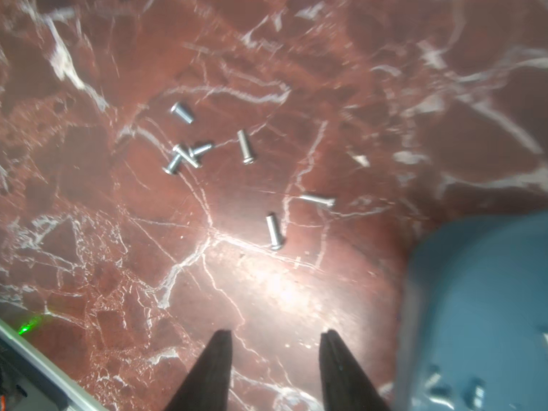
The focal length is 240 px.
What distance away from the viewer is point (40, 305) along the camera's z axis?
0.236m

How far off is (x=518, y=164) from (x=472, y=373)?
0.123 metres

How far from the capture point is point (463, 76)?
0.141 m

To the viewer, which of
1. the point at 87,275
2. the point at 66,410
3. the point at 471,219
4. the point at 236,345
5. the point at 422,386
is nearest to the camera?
the point at 422,386

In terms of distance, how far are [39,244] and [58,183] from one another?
0.201 feet

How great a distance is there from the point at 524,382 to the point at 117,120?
32.8 centimetres

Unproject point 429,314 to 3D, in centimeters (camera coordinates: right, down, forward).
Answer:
(6.2, 4.0, 9.7)

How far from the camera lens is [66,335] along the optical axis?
233mm

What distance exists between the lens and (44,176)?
218 mm

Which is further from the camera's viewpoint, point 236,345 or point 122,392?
point 122,392

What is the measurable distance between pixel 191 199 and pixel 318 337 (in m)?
0.135

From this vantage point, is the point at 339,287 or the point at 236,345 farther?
the point at 236,345

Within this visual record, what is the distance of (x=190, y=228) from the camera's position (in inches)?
7.54

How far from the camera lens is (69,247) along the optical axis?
22.0cm

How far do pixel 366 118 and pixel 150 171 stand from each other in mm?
164

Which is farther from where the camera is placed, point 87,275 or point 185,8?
point 87,275

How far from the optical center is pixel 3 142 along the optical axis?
224 millimetres

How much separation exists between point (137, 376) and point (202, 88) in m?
0.239

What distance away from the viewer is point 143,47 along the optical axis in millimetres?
183

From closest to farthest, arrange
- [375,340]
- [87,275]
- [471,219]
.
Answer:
[471,219], [375,340], [87,275]

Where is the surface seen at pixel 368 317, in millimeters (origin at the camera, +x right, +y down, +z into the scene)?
(66, 72, 169)

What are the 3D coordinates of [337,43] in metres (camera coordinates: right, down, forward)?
(0.041, -0.097, 0.154)

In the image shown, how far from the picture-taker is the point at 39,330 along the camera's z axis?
0.790 feet
